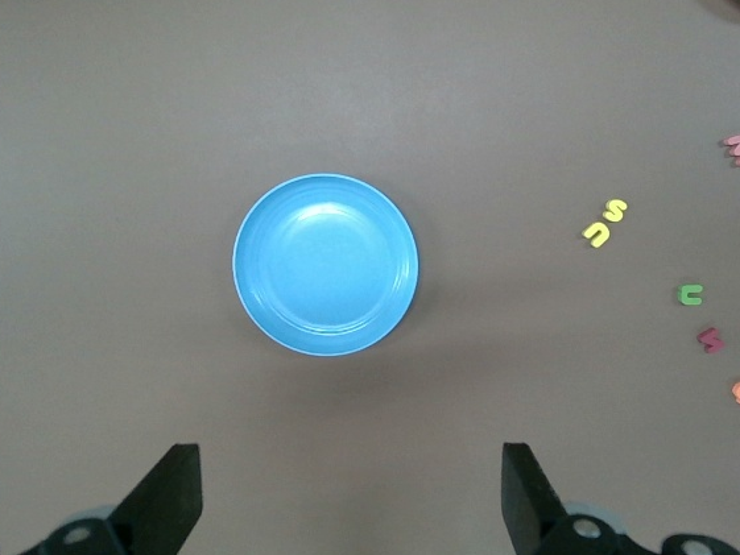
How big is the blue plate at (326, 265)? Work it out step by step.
Actual size ~ 19.8 cm
Edge pixels: (232, 265), (418, 265)
Apparent size = 418 - 232 = 186 px
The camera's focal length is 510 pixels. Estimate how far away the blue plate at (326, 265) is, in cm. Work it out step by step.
Distance from the camera = focal length * actual size / apparent size = 510 * 19.8 / 186 = 54.3 cm
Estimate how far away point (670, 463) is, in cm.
60.7
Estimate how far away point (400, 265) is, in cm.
55.7
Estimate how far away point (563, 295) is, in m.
0.578
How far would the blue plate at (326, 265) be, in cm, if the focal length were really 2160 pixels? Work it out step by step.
Distance from the camera = focal length * actual size / apparent size = 2160 * 19.8 / 186 = 229.9 cm
